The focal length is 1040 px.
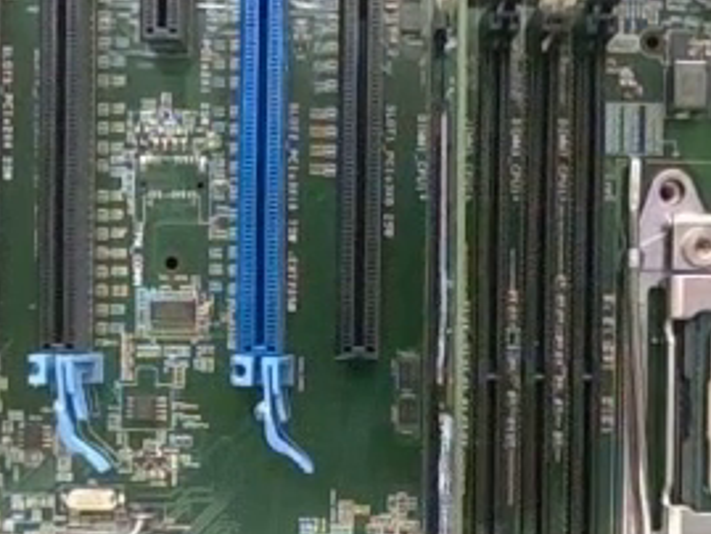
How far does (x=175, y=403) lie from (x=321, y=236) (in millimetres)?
47

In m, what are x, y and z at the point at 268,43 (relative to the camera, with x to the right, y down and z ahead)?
(-0.018, -0.046, 0.225)

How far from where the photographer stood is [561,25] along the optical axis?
218 mm

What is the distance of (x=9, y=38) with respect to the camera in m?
0.231

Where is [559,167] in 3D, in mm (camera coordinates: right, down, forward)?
(44, -21, 225)

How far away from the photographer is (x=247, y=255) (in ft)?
0.715

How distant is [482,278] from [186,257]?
63mm

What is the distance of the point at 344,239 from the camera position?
223mm

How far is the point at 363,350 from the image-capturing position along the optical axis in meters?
0.215

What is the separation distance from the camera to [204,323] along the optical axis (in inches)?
8.86

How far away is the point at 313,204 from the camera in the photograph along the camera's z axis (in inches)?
8.94

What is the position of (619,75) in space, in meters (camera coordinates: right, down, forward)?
(0.058, -0.041, 0.228)

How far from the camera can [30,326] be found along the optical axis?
0.740ft

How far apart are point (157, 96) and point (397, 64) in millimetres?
52

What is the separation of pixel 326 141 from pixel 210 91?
27 mm

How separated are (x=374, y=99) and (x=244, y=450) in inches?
3.14

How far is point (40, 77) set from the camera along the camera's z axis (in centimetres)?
22.5
